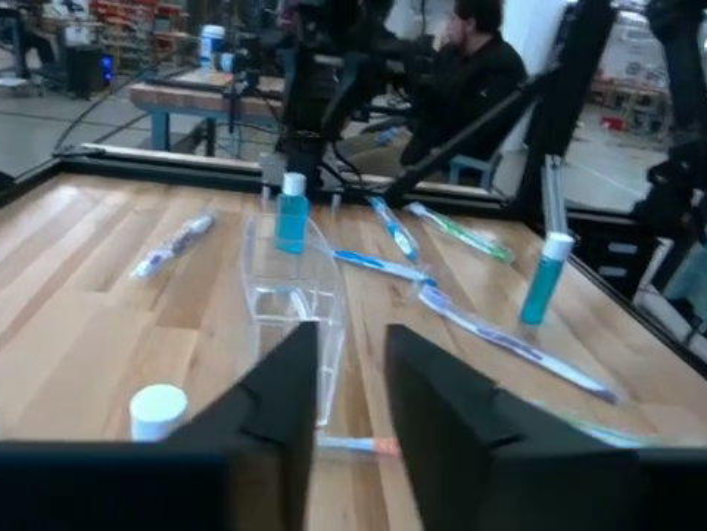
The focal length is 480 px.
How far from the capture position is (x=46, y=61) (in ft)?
13.398

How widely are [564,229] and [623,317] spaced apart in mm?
207

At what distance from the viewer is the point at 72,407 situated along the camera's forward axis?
0.955 feet

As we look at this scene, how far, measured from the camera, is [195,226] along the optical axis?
56.3 centimetres

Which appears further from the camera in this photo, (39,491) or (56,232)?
(56,232)

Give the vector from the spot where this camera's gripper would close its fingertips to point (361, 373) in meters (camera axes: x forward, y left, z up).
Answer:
(0.266, -0.005, -0.065)

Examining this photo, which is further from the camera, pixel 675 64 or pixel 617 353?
pixel 675 64

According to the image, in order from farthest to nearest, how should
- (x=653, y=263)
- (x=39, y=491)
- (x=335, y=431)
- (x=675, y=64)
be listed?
(x=653, y=263), (x=675, y=64), (x=335, y=431), (x=39, y=491)

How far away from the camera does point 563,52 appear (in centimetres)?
70.8

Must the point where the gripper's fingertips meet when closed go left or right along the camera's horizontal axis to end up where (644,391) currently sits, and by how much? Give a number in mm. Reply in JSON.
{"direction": "right", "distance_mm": 241}

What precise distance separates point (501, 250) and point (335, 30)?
0.350 meters

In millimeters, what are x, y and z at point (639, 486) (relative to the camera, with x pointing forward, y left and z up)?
(38, -22, -17)

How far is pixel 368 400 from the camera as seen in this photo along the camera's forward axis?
34.8cm

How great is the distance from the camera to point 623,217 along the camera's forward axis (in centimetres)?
85.5

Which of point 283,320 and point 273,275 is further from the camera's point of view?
point 273,275

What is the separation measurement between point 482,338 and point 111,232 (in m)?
0.420

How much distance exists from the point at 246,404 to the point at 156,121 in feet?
6.009

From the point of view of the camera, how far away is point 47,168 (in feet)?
2.136

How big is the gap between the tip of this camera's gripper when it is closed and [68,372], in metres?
0.296

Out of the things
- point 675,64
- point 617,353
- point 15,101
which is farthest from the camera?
point 15,101

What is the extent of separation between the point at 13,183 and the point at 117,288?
276 millimetres

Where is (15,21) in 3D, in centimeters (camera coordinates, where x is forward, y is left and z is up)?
(396.6, 300.4, 217.2)

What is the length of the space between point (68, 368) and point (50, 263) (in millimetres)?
174

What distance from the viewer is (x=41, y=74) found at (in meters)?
4.128

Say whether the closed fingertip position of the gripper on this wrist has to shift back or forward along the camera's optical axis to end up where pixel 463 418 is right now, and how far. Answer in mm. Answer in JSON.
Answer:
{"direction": "back", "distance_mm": 43}

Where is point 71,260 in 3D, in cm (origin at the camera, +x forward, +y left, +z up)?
(45.9, 28.7, 0.5)

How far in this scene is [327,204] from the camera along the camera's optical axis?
28.68 inches
